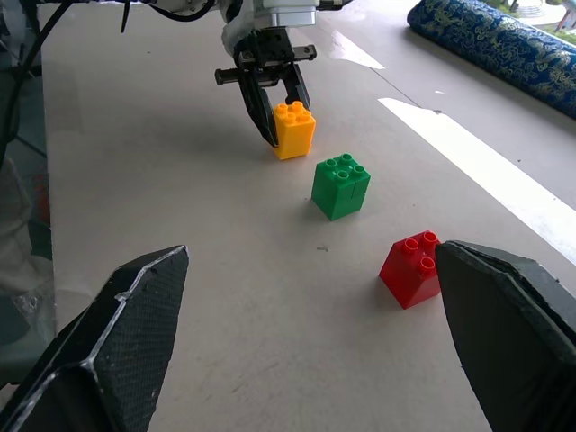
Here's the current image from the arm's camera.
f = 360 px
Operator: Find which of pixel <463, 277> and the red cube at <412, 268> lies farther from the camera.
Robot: The red cube at <412, 268>
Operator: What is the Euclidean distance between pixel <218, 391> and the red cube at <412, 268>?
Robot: 13.4 cm
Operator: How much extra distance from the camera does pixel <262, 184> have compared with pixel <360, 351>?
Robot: 9.6 cm
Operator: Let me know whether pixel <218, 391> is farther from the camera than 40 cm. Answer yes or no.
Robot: No
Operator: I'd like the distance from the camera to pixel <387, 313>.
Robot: 23.1 cm
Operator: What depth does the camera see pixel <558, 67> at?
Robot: 46.1 cm
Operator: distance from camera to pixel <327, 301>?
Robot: 23.4 cm
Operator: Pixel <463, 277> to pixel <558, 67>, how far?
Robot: 53.6 cm
